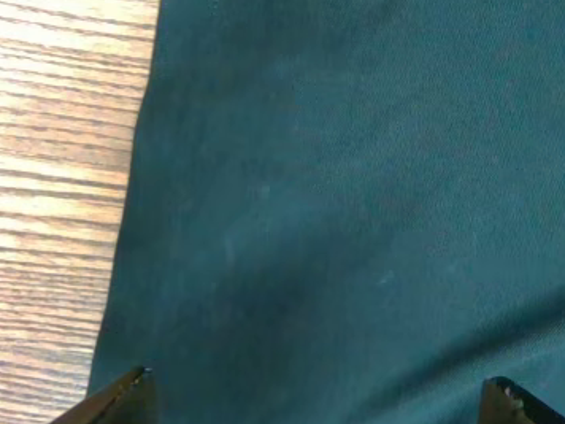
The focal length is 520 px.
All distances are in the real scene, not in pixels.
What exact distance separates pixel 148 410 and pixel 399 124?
0.129 m

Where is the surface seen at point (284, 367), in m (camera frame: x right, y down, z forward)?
(0.001, 0.060, 0.201)

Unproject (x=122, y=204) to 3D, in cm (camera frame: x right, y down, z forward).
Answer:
(-5.7, -0.3, 19.1)

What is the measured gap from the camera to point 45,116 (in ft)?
0.609

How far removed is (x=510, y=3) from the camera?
0.175 meters

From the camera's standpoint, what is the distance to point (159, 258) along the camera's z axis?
0.636 ft

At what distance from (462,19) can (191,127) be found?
4.04 inches

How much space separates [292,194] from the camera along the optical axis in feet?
0.619

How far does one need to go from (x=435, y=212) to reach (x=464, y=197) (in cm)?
1.2

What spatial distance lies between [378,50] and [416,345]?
0.368ft

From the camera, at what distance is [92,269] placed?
19.5cm

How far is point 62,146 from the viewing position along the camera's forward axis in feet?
0.615

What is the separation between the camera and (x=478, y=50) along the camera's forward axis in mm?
178

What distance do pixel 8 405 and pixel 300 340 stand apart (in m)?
0.115

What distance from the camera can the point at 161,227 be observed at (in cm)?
19.2

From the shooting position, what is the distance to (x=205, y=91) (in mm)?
183

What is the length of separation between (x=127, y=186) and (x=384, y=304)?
0.343ft

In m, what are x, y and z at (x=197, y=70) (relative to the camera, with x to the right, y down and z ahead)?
(-0.029, -0.049, 0.182)
